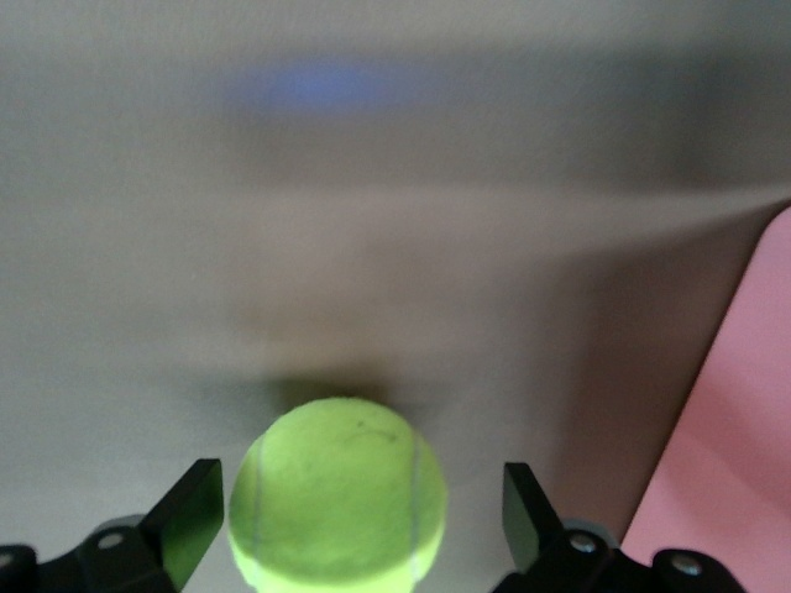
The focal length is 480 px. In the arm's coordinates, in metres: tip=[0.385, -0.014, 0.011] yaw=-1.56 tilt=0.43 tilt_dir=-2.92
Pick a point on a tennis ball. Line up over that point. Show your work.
Tennis ball: at (338, 491)
Where the gripper would land: (364, 433)
Error right in the picture ≈ -0.008 m
Error up in the picture ≈ 0.025 m (as if seen from straight overhead; perspective puts the point's pixel below the landing spot)
Picture right, in the arm's axes = (cos(yaw), sin(yaw)) = (cos(-1.56), sin(-1.56)) = (0.011, -1.000)
Picture up, in the arm's axes = (-sin(yaw), cos(yaw)) = (1.000, 0.011)
Move = error right * picture right + error up * picture up = -0.008 * (0.011, -1.000) + 0.025 * (1.000, 0.011) = (0.025, 0.008) m
Goal = tip + move = (0.385, -0.014) + (0.025, 0.008) = (0.410, -0.006) m
Distance to move = sqrt(0.025^2 + 0.008^2) = 0.026 m
Lined up already (within 0.02 m)? 0.026 >= 0.02, so no
